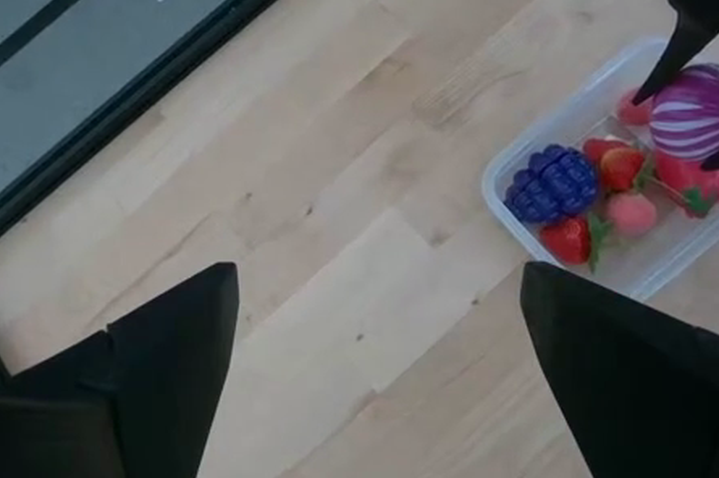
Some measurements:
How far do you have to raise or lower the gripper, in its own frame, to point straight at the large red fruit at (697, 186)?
0.048 metres down.

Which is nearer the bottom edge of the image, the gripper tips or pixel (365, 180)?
The gripper tips.

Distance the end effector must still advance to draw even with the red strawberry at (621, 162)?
Roughly 0.228 metres.

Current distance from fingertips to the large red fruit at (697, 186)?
Roughly 0.304 metres.

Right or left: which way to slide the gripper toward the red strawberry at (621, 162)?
Right.

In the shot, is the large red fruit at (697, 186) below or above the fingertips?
Above.

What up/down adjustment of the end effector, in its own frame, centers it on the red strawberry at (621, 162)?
0.037 metres down.

